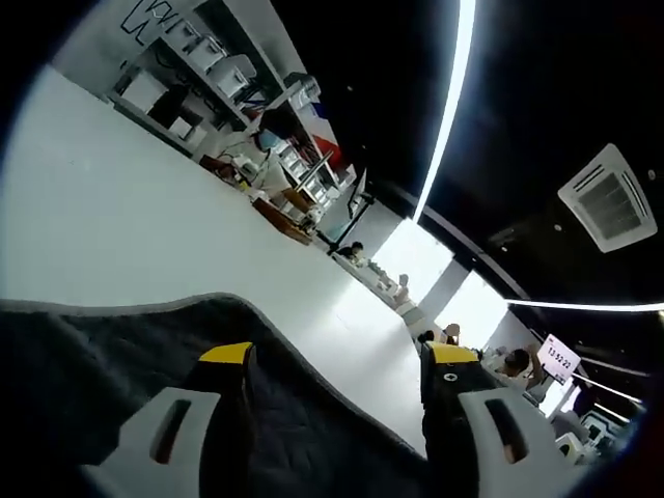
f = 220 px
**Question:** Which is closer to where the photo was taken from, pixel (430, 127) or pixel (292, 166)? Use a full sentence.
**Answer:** Between pixel (430, 127) and pixel (292, 166), the one that comes first in depth is pixel (430, 127).

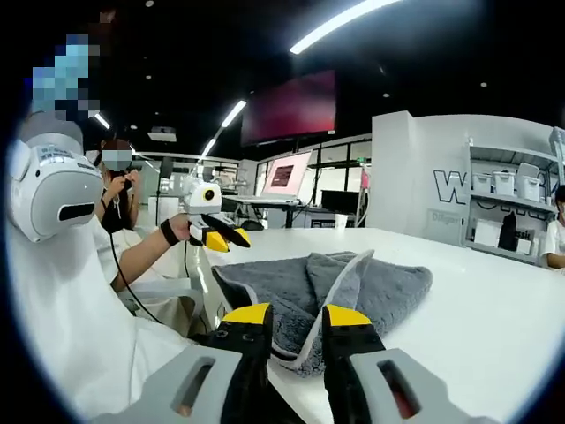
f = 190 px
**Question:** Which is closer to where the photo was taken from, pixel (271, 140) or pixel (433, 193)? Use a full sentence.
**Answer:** Between pixel (271, 140) and pixel (433, 193), the one that comes first in depth is pixel (271, 140).

